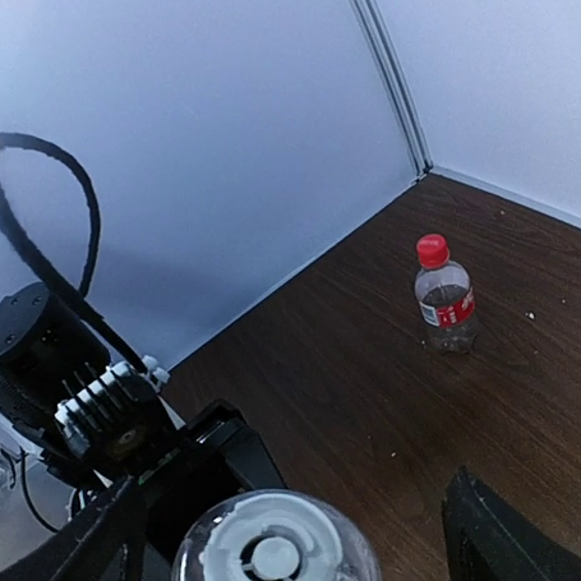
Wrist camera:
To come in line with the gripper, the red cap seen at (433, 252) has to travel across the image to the left.
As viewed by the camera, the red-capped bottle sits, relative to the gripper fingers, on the right.
